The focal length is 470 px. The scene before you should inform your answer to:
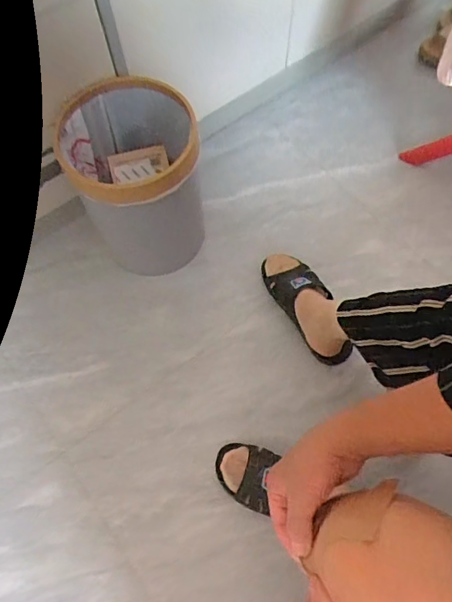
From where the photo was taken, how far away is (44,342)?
2.970 ft

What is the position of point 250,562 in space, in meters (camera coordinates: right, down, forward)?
(0.041, 0.426, 0.766)

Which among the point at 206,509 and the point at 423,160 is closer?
the point at 206,509

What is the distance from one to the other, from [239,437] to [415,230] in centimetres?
55.6

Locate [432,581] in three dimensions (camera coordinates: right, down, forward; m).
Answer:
(0.136, 0.185, 0.310)

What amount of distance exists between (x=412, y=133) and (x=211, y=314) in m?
0.66

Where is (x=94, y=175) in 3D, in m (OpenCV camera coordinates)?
(-0.233, -0.223, 0.837)

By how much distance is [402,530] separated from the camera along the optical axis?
1.107 feet

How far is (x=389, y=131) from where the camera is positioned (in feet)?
3.62

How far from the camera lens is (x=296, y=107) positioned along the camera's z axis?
1.06m

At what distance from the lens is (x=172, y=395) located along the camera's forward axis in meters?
0.88

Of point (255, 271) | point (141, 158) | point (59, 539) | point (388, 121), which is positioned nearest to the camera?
point (59, 539)

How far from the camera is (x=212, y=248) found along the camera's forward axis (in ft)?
3.20

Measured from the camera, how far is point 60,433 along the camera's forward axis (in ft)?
2.79

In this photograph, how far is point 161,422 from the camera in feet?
2.80

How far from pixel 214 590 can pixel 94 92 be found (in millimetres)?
844

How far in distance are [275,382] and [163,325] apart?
24.4 centimetres

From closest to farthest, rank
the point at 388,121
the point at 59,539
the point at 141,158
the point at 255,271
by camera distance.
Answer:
the point at 59,539, the point at 141,158, the point at 255,271, the point at 388,121

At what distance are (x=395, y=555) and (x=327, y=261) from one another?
2.289ft

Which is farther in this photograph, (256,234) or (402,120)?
(402,120)

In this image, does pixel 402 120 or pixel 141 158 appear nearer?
pixel 141 158

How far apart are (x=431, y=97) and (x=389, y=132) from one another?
0.14m

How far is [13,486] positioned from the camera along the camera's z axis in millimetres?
817
